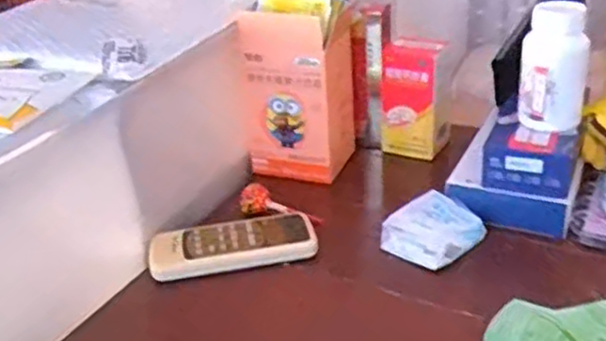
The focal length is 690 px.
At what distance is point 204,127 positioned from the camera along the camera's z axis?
2.051 ft

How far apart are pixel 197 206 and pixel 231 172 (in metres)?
0.055

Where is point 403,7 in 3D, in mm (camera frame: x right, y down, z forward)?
(120, -195, 817)

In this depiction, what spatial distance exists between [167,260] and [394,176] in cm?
28.9

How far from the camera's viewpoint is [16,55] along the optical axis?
22.19 inches

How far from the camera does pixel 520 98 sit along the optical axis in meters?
0.581

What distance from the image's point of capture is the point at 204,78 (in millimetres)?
603

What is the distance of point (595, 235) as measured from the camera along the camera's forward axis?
0.557m

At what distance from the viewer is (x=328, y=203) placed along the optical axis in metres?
0.697

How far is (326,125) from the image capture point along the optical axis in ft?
2.111

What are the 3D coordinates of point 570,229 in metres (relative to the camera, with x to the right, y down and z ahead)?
(0.222, 0.049, 0.565)

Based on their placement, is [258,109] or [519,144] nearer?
[519,144]

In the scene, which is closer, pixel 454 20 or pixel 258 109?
pixel 258 109

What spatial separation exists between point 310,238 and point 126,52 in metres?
0.211

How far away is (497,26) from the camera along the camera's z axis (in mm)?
774

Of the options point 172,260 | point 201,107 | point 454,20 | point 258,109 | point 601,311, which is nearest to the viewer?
point 601,311

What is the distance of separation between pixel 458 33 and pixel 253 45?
10.92 inches

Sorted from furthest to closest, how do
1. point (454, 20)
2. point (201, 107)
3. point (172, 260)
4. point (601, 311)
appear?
point (454, 20) → point (201, 107) → point (172, 260) → point (601, 311)

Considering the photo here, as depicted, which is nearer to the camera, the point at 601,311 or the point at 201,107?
the point at 601,311

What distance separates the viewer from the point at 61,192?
458 mm

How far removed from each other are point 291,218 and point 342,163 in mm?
131

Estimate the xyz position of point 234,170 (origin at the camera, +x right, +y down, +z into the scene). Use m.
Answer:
(-0.067, 0.000, 0.680)

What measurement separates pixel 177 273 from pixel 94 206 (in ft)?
0.280
